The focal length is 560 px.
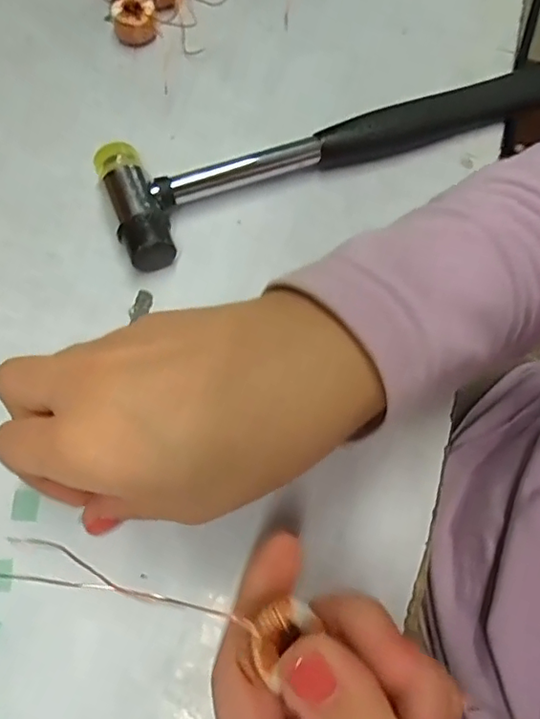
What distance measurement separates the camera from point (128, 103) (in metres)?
0.298

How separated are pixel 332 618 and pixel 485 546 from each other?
0.184m

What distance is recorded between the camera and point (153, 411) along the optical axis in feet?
0.540

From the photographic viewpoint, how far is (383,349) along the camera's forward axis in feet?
0.538

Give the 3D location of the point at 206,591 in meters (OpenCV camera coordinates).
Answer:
(-0.025, 0.092, 0.220)

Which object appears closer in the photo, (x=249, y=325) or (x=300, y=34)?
(x=249, y=325)

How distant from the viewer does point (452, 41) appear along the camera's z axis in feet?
1.063

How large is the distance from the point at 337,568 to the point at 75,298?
0.167 meters

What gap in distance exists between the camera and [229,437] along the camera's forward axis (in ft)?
0.528

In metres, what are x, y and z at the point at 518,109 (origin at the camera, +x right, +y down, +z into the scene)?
(0.129, -0.130, 0.301)

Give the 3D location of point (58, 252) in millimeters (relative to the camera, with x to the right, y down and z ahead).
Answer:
(-100, -50, 265)

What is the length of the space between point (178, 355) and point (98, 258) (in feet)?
0.375

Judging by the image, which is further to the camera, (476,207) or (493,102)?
(493,102)

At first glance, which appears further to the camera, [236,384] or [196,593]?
[196,593]

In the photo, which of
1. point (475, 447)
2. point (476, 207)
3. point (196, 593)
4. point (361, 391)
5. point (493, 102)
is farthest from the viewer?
point (475, 447)

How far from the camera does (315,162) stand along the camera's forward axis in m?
0.281

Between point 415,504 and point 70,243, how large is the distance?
0.196m

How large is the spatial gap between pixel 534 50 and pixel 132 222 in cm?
144.3

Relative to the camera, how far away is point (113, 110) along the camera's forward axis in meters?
0.296

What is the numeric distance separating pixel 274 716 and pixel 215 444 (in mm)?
72

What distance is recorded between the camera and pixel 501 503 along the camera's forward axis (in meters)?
0.321

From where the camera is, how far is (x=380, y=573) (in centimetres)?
22.6

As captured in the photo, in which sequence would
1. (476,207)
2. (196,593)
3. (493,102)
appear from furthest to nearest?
(493,102), (196,593), (476,207)
